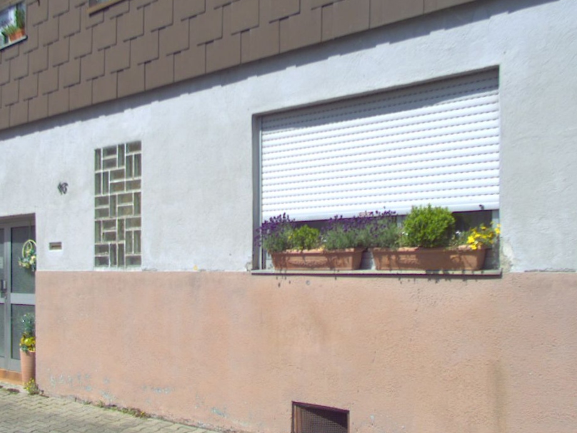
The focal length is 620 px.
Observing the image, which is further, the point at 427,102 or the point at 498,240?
the point at 427,102

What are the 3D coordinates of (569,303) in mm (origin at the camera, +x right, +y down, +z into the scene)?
(1647, 506, 3927)

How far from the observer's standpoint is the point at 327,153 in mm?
5080

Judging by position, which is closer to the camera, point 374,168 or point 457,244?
point 457,244

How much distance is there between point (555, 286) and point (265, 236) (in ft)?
7.19

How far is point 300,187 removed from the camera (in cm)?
519

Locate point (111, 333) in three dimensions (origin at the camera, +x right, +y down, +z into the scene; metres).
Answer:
(-1.81, 1.17, 6.17)

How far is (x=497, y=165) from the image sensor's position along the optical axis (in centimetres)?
436

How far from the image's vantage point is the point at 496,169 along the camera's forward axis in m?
4.37

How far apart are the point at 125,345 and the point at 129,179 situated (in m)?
1.72

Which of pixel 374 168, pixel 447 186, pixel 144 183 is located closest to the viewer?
pixel 447 186

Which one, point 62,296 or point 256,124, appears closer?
point 256,124

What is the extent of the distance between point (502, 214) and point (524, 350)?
0.93 meters

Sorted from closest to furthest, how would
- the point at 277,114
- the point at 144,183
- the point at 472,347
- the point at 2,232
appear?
1. the point at 472,347
2. the point at 277,114
3. the point at 144,183
4. the point at 2,232

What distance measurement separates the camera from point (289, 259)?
5023mm

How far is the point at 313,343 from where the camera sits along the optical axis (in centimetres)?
486

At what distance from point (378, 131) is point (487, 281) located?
1.35m

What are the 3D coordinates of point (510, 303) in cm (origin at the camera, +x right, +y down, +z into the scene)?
(138, 54, 412)

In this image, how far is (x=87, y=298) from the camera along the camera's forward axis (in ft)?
21.1

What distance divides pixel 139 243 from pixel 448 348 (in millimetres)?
3197

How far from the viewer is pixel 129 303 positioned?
6.06 metres

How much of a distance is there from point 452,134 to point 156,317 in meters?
3.08

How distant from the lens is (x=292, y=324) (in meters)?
4.98
